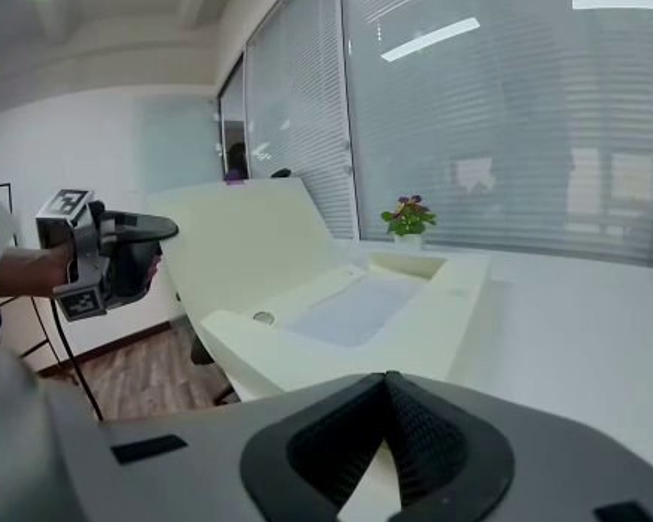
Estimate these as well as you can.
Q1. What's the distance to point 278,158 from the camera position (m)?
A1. 1.269 m

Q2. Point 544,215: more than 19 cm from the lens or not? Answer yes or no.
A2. yes

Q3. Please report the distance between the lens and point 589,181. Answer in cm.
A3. 25.9 cm

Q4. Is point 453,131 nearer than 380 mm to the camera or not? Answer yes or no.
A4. no

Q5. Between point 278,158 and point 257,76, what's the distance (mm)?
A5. 676 mm

